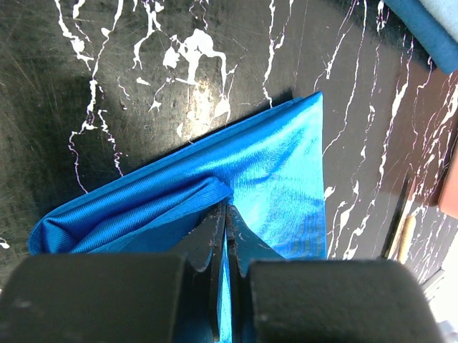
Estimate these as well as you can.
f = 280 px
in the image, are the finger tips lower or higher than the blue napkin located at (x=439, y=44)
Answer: lower
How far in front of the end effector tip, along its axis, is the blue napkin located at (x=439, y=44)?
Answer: 5.0 inches
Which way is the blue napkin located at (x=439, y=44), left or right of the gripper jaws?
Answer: right
